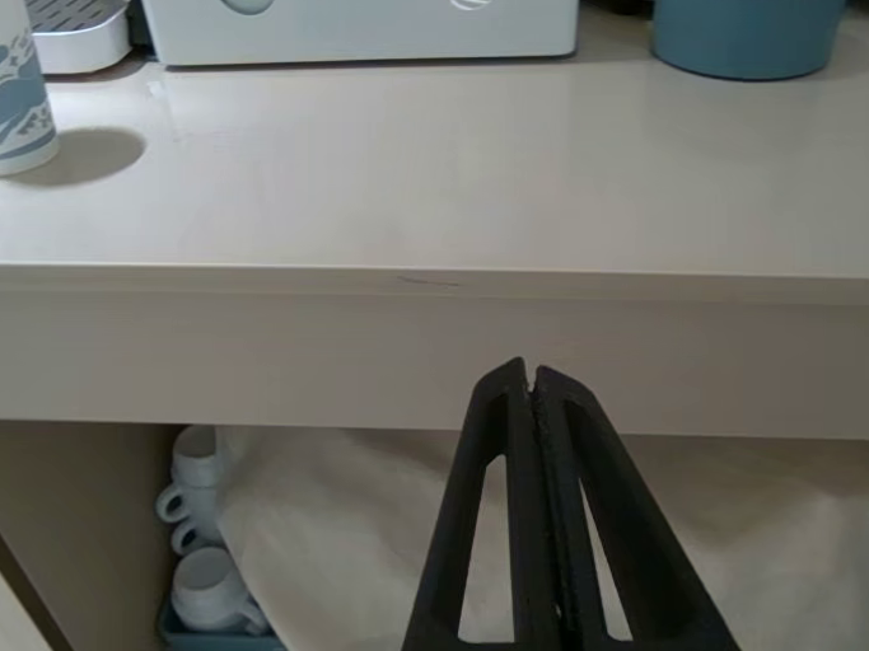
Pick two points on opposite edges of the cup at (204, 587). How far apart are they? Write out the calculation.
True span ≈ 8.2 cm
Endpoints: (185, 553), (229, 631)
Apparent span = √((229 - 185)² + (631 - 553)²) = 90 px
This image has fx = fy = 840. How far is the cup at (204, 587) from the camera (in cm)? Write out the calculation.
Distance from the camera = focal length · true span / apparent span = 840 · 8.2 / 90 = 76.5 cm
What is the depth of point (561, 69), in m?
0.545
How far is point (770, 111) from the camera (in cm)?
48.8
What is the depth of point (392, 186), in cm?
42.7
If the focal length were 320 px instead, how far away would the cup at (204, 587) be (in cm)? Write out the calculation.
Distance from the camera = focal length · true span / apparent span = 320 · 8.2 / 90 = 29.2 cm
